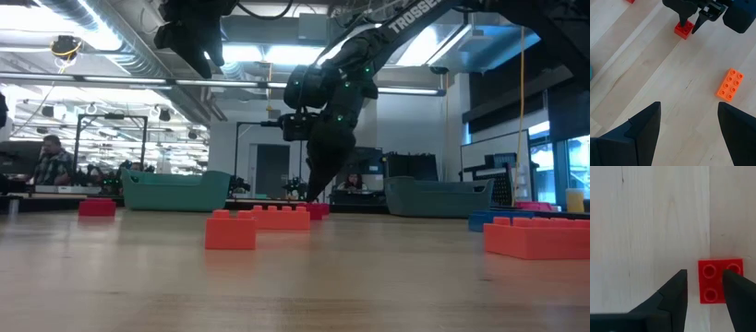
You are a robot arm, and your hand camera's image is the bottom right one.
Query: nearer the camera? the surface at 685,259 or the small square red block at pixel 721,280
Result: small square red block at pixel 721,280
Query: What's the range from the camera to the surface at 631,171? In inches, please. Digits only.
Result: 5.7
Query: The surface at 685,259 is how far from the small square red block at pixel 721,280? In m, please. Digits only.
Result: 0.036
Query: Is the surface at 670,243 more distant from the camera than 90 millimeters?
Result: Yes
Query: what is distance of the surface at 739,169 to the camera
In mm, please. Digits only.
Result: 127
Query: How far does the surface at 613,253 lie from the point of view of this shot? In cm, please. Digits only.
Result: 14.9
